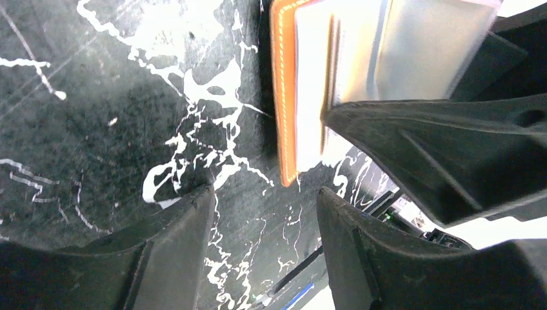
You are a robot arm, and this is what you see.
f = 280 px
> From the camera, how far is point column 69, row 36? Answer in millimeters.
79 millimeters
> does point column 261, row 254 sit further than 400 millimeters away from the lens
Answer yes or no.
No
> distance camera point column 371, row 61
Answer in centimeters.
14.7 centimeters
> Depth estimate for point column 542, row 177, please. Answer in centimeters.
10.1 centimeters
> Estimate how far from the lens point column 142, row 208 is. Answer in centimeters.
12.8 centimeters
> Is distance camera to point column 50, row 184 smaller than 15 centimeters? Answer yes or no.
Yes
